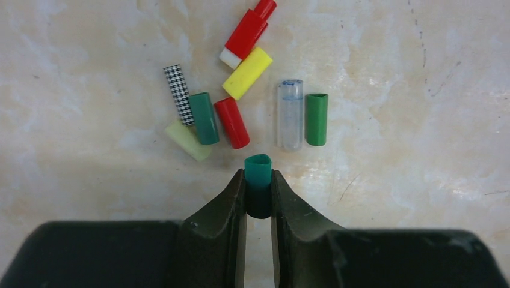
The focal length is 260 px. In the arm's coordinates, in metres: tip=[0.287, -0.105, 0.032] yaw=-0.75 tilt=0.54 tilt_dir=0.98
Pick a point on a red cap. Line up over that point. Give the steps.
Red cap: pixel (225, 106)
Going straight down, the gripper lands at: (259, 177)
Error right in the image ≈ -0.021 m
Error up in the image ≈ 0.038 m
Image right, in the arm's axes = (cos(yaw), sin(yaw)) = (cos(-0.75), sin(-0.75)) = (0.732, -0.682)
Image up, in the arm's axes = (-sin(yaw), cos(yaw)) = (0.682, 0.732)
Move = error right × image right + error up × image up = -0.021 × (0.732, -0.682) + 0.038 × (0.682, 0.732) = (0.011, 0.042) m
Goal = tip + move = (0.287, -0.105) + (0.011, 0.042) = (0.298, -0.063) m
Distance to move = √(0.011² + 0.042²) = 0.043 m
Lined up to begin with (within 0.02 m)? 0.043 ≥ 0.02, so no
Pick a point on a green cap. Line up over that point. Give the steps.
Green cap: pixel (316, 100)
Going straight down, the gripper lands at: (259, 177)
Error right in the image ≈ 0.030 m
Error up in the image ≈ 0.042 m
Image right, in the arm's axes = (cos(yaw), sin(yaw)) = (cos(-0.75), sin(-0.75)) = (0.732, -0.682)
Image up, in the arm's axes = (-sin(yaw), cos(yaw)) = (0.682, 0.732)
Move = error right × image right + error up × image up = 0.030 × (0.732, -0.682) + 0.042 × (0.682, 0.732) = (0.051, 0.010) m
Goal = tip + move = (0.287, -0.105) + (0.051, 0.010) = (0.338, -0.095) m
Distance to move = √(0.051² + 0.010²) = 0.052 m
Lined up to begin with (within 0.02 m)? 0.052 ≥ 0.02, so no
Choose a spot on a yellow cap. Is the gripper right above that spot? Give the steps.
Yellow cap: pixel (257, 61)
Going straight down, the gripper lands at: (259, 177)
Error right in the image ≈ -0.003 m
Error up in the image ≈ 0.063 m
Image right, in the arm's axes = (cos(yaw), sin(yaw)) = (cos(-0.75), sin(-0.75)) = (0.732, -0.682)
Image up, in the arm's axes = (-sin(yaw), cos(yaw)) = (0.682, 0.732)
Move = error right × image right + error up × image up = -0.003 × (0.732, -0.682) + 0.063 × (0.682, 0.732) = (0.041, 0.048) m
Goal = tip + move = (0.287, -0.105) + (0.041, 0.048) = (0.328, -0.057) m
Distance to move = √(0.041² + 0.048²) = 0.063 m
Lined up (within 0.02 m)? 0.063 ≥ 0.02, so no
